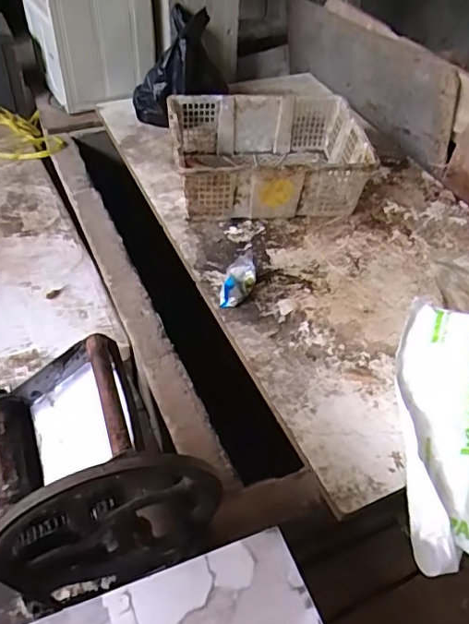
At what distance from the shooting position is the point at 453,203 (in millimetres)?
1433

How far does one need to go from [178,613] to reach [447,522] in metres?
0.417

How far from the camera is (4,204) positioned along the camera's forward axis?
1.364 m

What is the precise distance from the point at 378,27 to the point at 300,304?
108.7cm

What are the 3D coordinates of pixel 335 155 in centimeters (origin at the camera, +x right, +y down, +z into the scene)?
(27.8, -42.9, 149.0)

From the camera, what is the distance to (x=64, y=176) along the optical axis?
58.90 inches

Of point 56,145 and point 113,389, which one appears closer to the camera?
point 113,389

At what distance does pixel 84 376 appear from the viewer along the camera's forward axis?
71.3 centimetres

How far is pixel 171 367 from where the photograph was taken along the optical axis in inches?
41.46

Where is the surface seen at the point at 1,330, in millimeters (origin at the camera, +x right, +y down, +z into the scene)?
(-471, 38, 1098)

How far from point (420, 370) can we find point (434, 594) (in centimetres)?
39.0

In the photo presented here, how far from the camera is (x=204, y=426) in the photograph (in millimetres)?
975

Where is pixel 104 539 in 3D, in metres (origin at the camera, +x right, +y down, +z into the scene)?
(-0.141, 0.247, 0.587)

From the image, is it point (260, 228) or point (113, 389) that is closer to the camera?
point (113, 389)

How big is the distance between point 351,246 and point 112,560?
889mm

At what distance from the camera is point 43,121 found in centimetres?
172.7

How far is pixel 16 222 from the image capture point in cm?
134.2

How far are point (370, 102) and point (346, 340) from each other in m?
0.946

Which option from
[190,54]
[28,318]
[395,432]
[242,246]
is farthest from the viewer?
[190,54]

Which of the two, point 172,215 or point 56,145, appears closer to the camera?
point 172,215

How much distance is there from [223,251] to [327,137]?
0.515 m

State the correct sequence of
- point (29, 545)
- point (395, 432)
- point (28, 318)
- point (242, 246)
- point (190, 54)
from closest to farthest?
point (29, 545)
point (395, 432)
point (28, 318)
point (242, 246)
point (190, 54)

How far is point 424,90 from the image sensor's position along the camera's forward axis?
4.808 feet
